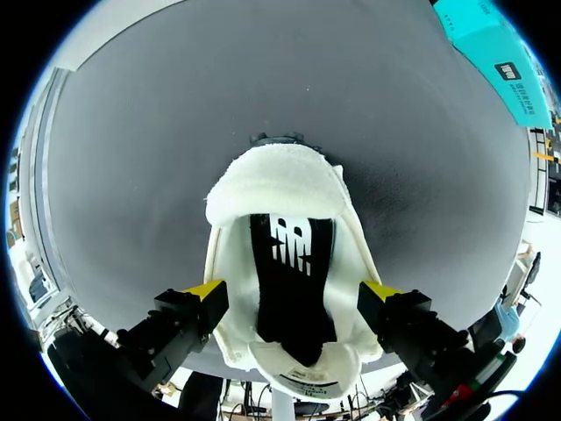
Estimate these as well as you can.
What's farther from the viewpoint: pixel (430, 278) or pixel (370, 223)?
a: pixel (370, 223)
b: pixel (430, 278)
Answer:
b: pixel (430, 278)
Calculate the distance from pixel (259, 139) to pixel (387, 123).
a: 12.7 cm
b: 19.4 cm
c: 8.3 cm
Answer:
a: 12.7 cm
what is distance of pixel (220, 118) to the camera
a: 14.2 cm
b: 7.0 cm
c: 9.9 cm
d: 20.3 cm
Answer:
a: 14.2 cm
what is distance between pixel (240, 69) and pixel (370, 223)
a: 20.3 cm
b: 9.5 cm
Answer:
a: 20.3 cm
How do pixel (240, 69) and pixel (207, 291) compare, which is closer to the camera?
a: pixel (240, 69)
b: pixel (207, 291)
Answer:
b: pixel (207, 291)
